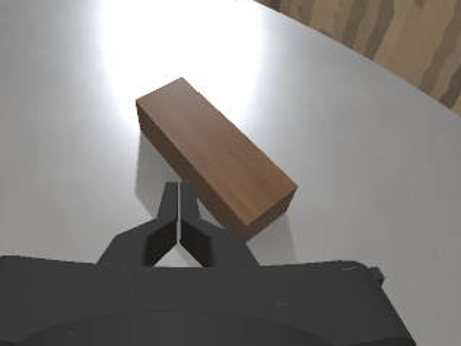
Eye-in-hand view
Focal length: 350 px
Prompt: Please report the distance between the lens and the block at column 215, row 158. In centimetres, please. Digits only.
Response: 22.5

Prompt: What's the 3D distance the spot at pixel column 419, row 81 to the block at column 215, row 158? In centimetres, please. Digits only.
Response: 56.5

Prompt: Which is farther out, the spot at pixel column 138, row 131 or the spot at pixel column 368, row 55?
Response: spot at pixel column 368, row 55

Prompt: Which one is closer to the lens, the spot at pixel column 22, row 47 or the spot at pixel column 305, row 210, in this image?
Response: spot at pixel column 305, row 210

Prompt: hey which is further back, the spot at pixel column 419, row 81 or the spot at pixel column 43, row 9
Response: spot at pixel column 419, row 81

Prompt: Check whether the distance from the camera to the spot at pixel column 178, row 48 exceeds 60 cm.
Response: nope

